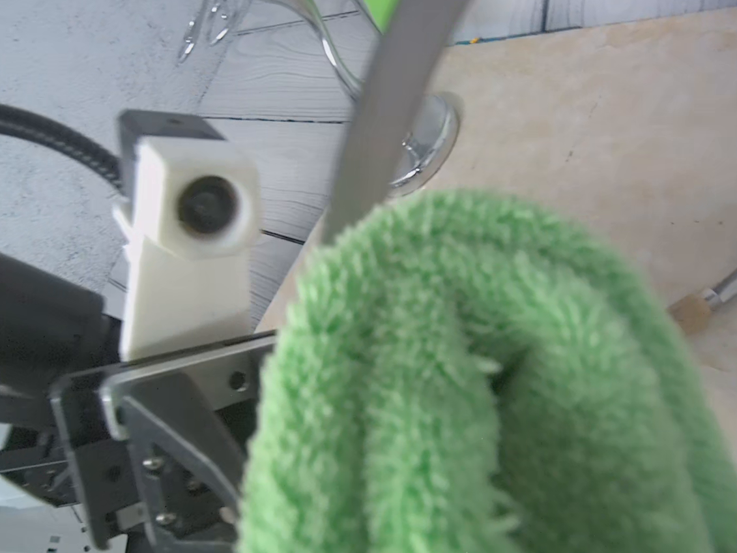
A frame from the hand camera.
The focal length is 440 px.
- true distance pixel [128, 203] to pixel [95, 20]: 56 cm
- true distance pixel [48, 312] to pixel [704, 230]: 43 cm
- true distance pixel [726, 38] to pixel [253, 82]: 57 cm
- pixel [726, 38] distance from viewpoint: 40 cm
